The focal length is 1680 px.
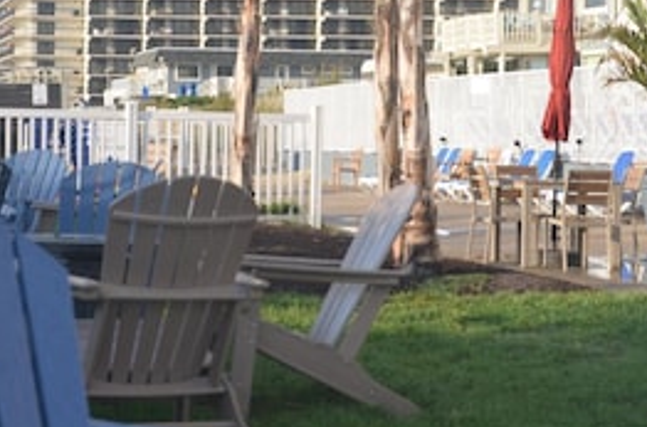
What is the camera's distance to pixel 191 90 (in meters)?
77.8

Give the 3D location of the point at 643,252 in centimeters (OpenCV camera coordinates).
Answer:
(323, 40, 1694)

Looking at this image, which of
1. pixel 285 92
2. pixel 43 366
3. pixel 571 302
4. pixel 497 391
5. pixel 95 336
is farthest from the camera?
pixel 285 92

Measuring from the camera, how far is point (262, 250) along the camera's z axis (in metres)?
14.6

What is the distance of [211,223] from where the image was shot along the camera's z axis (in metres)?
6.47

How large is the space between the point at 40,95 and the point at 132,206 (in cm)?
2336

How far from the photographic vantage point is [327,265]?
779 cm

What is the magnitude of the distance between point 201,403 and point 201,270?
0.81 metres

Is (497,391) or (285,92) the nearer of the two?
(497,391)

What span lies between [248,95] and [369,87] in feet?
79.4

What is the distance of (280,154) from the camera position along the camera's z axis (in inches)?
754

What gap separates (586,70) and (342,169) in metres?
7.88

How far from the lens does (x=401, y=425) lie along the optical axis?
7024 millimetres

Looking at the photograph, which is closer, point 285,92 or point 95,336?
point 95,336

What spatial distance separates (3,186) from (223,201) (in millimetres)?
5875

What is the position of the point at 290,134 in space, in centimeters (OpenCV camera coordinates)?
(-37, -88, 1878)

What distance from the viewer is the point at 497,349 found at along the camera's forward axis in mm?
9444

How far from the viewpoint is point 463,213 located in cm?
2491

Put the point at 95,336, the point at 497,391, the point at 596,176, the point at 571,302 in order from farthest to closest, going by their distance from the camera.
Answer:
1. the point at 596,176
2. the point at 571,302
3. the point at 497,391
4. the point at 95,336

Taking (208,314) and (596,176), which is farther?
(596,176)

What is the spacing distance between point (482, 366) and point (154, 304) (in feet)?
9.27

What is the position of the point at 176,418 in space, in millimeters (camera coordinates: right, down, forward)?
(-604, 843, 7073)

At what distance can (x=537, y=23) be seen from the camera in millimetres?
53303
